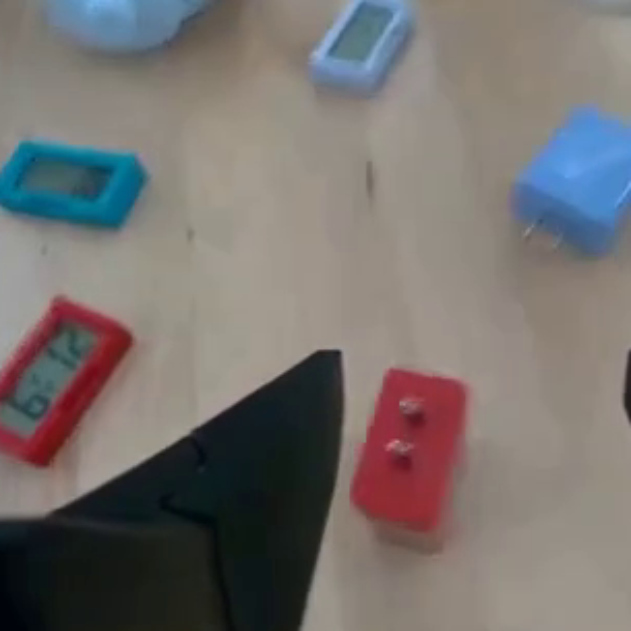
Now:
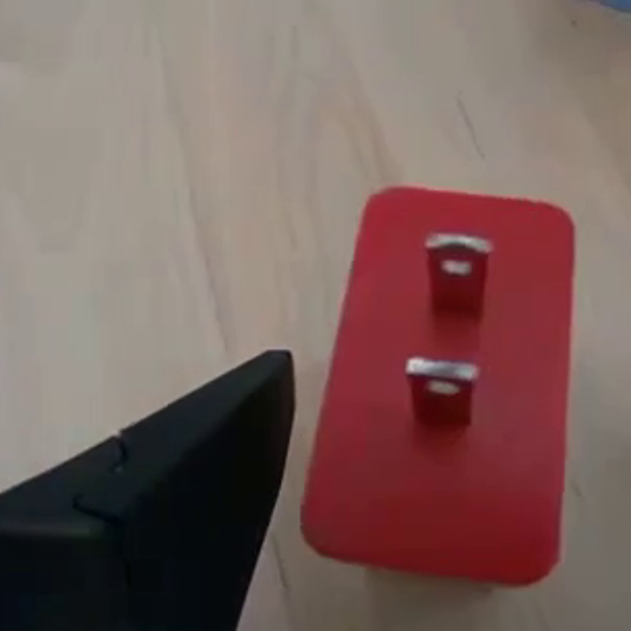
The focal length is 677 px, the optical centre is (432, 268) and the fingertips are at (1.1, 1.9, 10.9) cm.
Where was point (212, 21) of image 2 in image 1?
[321, 229]
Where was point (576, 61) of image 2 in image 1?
[520, 273]
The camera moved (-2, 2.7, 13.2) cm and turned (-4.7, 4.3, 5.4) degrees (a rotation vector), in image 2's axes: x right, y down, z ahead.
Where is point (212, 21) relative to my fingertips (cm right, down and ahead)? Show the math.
In image 1: (321, 229)
Lens distortion: small
With the camera's turn undone = (321, 229) rotated by (4.7, -4.3, -5.4) degrees = (261, 185)
Shift in y = 185 - 21 = 164 px
Pixels from centre = 185 - 268 = -83 px
Depth = (focal length · move down - pixels from centre · move ahead) / shift = (677 · 2.7 - (-83) · 13.2) / 164 = (1827.9 - (-1095.6)) / 164 = 2923.5 / 164 = 17.8 cm
Right of the camera = (x - centre x) · depth / focal length = (212 - 432) · 17.8 / 677 = -5.8 cm
Down from the camera = (y - centre y) · depth / focal length = (21 - 268) · 17.8 / 677 = -6.5 cm
From the fingertips = (right, down, depth) - fingertips = (-5.8, -6.5, 17.8) - (1.1, 1.9, 10.9) = (-6.9, -8.4, 6.9) cm
Would closing now pinch that exact spot? no
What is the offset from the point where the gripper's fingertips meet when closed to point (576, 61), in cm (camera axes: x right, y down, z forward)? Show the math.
In image 1: (520, 273)
Lens distortion: small
With the camera's turn undone = (520, 273) rotated by (4.7, -4.3, -5.4) degrees = (466, 212)
Shift in y = 212 - 61 = 151 px
Pixels from centre = 212 - 268 = -56 px
Depth = (focal length · move down - pixels from centre · move ahead) / shift = (677 · 2.7 - (-56) · 13.2) / 151 = (1827.9 - (-739.2)) / 151 = 2567.1 / 151 = 17.0 cm
Right of the camera = (x - centre x) · depth / focal length = (576 - 432) · 17.0 / 677 = 3.6 cm
Down from the camera = (y - centre y) · depth / focal length = (61 - 268) · 17.0 / 677 = -5.2 cm
From the fingertips = (right, down, depth) - fingertips = (3.6, -5.2, 17.0) - (1.1, 1.9, 10.9) = (2.5, -7.1, 6.1) cm
Would closing now pinch that exact spot? no
